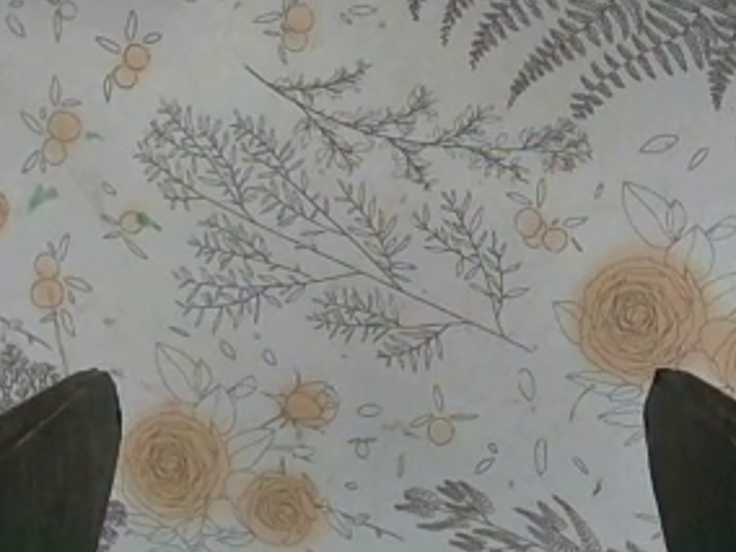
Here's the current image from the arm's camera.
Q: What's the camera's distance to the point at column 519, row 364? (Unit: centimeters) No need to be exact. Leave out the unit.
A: 34
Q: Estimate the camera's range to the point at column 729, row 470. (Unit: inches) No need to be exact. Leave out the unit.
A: 4
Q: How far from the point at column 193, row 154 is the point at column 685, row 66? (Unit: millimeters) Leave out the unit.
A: 170
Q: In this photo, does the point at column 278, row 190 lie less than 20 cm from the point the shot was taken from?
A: no
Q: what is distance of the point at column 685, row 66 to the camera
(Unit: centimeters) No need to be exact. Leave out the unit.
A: 33
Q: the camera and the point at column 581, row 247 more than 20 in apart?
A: no
